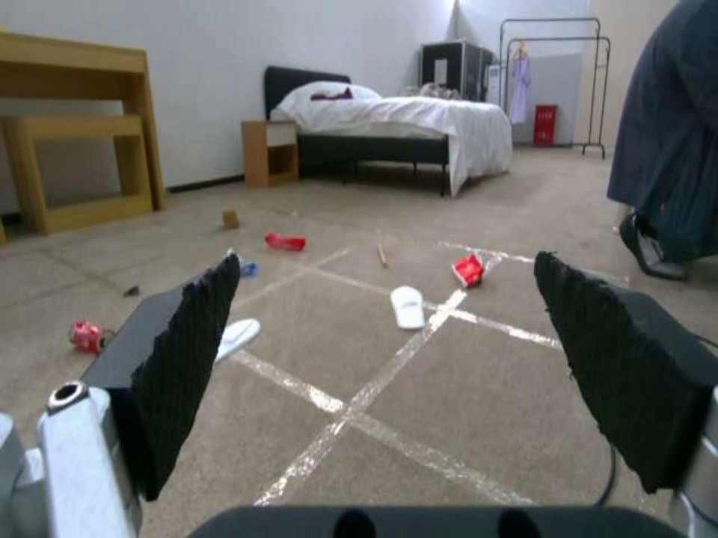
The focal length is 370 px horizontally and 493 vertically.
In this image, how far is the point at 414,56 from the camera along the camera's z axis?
6088mm

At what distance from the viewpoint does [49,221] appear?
2.025 m

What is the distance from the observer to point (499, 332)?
3.498 feet

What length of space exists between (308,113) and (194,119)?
0.993 metres

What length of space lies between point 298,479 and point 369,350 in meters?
0.395

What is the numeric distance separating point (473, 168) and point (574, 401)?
7.848ft

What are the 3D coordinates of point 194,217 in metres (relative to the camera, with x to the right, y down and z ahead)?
(-1.075, -0.261, 2.364)

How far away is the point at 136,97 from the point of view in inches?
95.99

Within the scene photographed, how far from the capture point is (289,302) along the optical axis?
126.9 centimetres

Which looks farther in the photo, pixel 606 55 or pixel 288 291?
pixel 606 55

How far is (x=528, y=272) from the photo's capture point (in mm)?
1458

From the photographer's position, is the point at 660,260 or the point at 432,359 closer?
the point at 432,359

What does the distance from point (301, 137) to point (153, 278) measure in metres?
2.288

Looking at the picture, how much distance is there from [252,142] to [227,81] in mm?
542

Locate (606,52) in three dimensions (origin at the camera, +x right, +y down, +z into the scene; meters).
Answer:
(3.683, -2.445, 5.410)

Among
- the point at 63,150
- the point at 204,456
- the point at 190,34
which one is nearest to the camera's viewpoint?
the point at 204,456

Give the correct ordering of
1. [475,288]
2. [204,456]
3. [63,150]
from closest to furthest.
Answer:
[204,456] → [475,288] → [63,150]

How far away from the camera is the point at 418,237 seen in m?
1.871

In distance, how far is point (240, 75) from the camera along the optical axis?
3445 mm

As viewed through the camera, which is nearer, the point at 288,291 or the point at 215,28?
the point at 288,291

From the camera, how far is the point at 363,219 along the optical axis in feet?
7.267

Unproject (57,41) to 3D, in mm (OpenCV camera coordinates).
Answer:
(-1676, -952, 2006)

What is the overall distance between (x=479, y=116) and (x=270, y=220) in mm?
1891
